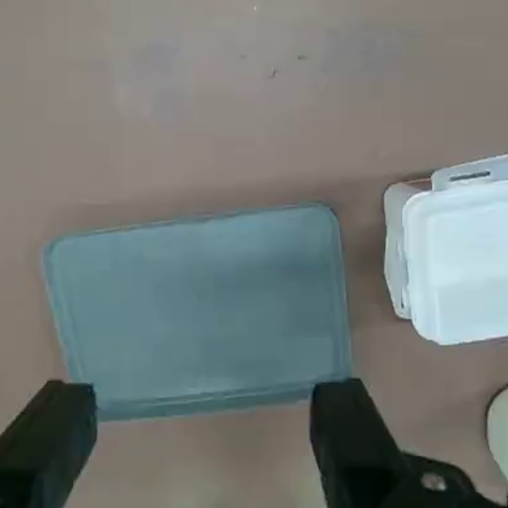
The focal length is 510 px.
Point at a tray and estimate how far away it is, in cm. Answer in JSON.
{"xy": [204, 312], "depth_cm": 61.3}
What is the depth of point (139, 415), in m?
0.645
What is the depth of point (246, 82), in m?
0.556
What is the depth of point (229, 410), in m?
0.651
